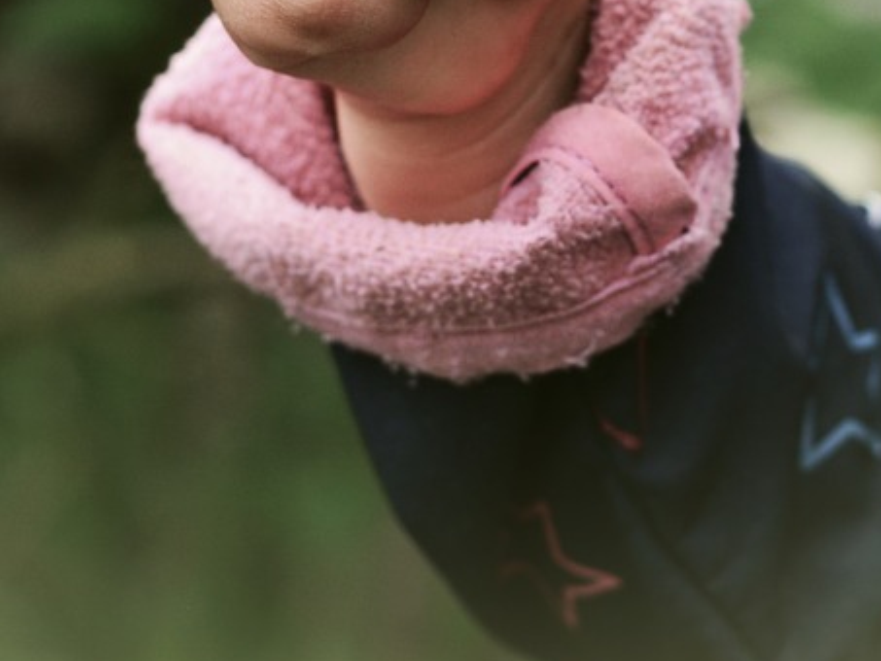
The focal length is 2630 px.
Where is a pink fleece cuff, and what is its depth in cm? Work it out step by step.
Position in the image: (553, 207)
Endpoints: (220, 259), (740, 84)
Span in the image = √((740 - 220)² + (259 - 84)²) = 549 px
Actual span ≈ 10.0 cm
Depth = focal length × actual span / span in the image = 2630 × 10.0 / 549 = 47.9 cm
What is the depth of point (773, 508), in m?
0.522
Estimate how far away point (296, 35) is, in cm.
41.6
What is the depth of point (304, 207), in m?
0.484
